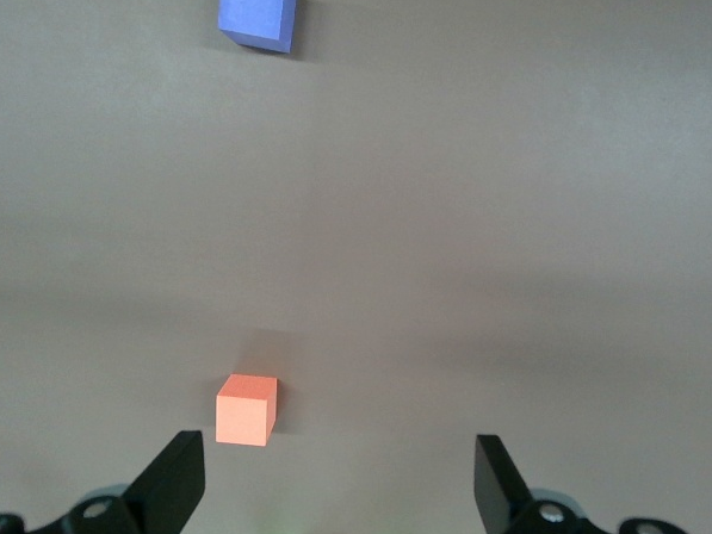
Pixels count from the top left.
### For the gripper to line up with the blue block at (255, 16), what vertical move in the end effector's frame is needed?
Up: 27.2 centimeters

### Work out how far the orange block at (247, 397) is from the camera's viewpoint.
54.8 centimeters

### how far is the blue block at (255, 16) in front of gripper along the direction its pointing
30.6 centimeters

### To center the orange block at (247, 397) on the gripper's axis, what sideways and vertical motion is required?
Left: 13.6 centimeters / down: 13.0 centimeters

